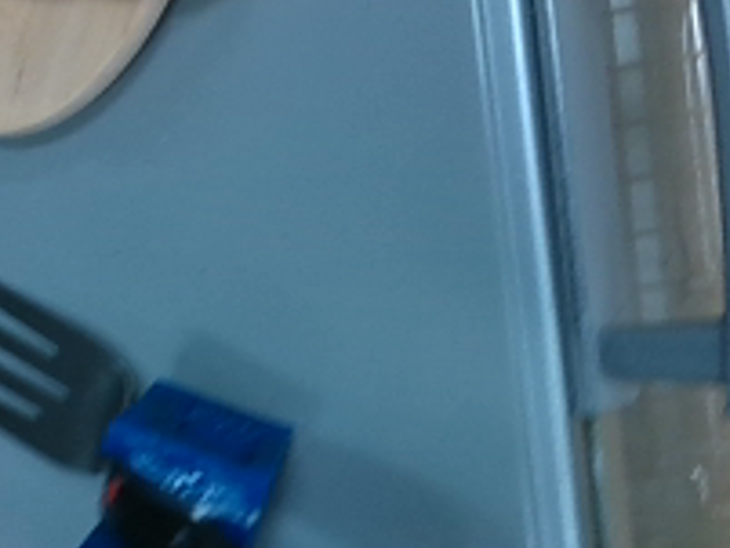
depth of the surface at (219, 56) Around 29.9 cm
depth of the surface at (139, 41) Around 29.6 cm
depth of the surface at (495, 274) Around 27.5 cm
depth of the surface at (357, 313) Around 28.9 cm
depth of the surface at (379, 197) Around 28.5 cm
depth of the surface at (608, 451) Around 28.0 cm
